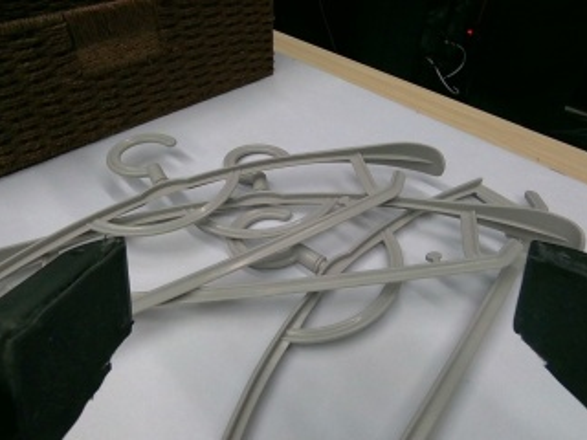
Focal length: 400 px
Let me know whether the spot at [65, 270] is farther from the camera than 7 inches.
nope
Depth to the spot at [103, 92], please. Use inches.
15.0 inches
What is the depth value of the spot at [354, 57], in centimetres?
149.8 centimetres
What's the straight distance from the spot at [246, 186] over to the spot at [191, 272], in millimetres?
102 millimetres
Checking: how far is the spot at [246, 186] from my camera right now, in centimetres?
35.7 centimetres
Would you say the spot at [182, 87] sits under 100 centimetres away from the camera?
yep
